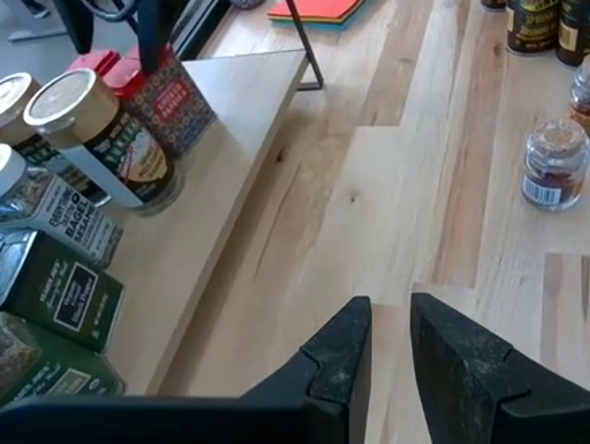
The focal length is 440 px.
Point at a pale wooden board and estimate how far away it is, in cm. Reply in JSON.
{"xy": [173, 242], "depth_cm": 35.1}
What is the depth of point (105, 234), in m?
0.354
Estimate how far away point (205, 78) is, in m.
0.475
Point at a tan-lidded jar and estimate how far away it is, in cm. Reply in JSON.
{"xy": [77, 114], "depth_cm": 29.0}
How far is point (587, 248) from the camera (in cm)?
29.7
